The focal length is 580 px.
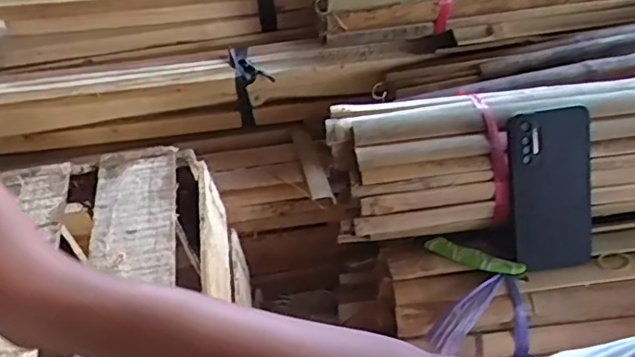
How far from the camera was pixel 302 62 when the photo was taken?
0.879m

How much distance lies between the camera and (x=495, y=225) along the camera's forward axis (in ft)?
1.967

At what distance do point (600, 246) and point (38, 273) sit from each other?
54.4cm

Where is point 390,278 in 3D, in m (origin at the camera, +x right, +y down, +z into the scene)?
(0.075, 0.103, 0.600)

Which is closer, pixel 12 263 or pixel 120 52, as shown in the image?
pixel 12 263

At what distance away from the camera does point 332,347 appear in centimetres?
36.8

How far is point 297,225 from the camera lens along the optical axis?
32.81 inches

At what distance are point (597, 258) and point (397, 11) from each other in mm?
423

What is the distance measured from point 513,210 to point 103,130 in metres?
0.610

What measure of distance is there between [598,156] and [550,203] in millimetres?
66

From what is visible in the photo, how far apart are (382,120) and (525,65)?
0.290 metres

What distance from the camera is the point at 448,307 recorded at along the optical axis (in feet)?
1.890

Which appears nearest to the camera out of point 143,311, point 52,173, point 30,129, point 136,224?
point 143,311

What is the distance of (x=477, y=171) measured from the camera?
1.883 feet

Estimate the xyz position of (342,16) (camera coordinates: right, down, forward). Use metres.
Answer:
(0.035, -0.221, 0.796)

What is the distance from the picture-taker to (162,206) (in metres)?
0.557

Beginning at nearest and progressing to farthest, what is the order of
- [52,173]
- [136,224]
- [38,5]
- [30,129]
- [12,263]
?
[12,263] → [136,224] → [52,173] → [30,129] → [38,5]

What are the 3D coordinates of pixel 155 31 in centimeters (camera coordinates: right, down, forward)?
(-27.3, -24.8, 97.9)

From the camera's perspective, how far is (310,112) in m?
0.884

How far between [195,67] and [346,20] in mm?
247

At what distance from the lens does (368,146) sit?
582mm

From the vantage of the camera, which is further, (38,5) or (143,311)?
(38,5)

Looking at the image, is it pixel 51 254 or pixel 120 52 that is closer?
pixel 51 254
